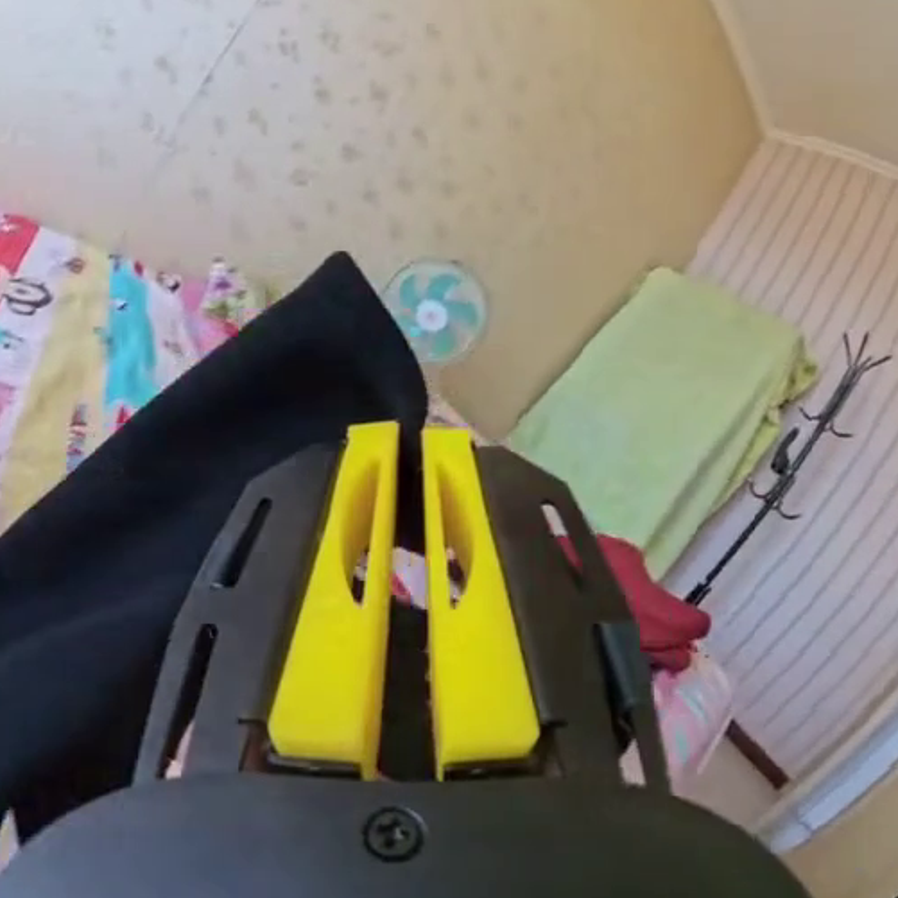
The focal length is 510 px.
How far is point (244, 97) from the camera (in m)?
1.368
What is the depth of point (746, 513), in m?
2.428
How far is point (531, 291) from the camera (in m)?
2.412
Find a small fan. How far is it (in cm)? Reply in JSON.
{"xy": [438, 307], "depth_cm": 185.5}
